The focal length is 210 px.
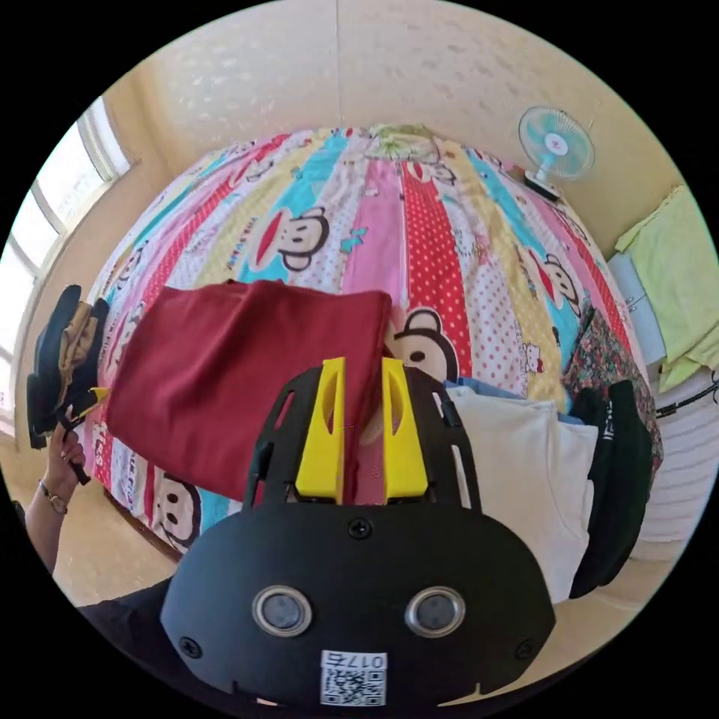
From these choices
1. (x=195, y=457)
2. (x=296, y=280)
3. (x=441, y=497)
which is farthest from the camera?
(x=296, y=280)

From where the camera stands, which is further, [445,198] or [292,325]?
[445,198]

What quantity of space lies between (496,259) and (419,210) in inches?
7.94

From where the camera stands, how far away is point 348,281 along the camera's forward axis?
1.065 feet

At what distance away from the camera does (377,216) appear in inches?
14.70

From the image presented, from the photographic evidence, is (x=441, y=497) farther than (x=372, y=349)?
No

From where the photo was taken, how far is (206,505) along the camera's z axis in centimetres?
21.8

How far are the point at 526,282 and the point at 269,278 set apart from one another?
494 millimetres

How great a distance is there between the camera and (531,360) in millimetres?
278

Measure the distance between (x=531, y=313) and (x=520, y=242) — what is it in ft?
0.738

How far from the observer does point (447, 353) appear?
0.284 metres

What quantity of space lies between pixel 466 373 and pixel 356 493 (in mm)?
219

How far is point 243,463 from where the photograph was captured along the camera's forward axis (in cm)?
23.2

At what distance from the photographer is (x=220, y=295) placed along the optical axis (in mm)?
306

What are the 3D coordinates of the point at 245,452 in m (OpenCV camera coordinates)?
(-0.149, 0.110, 0.237)

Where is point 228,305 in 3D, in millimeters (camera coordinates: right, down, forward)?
(-217, -104, 300)

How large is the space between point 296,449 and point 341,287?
297 mm

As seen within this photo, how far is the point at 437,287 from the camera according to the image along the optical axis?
315 mm

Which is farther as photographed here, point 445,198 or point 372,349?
point 445,198

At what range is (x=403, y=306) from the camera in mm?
306

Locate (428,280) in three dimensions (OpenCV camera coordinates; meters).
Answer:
(0.113, -0.144, 0.318)

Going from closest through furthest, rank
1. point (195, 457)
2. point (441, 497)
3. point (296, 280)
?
point (441, 497) → point (195, 457) → point (296, 280)

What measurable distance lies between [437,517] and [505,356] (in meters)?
0.319
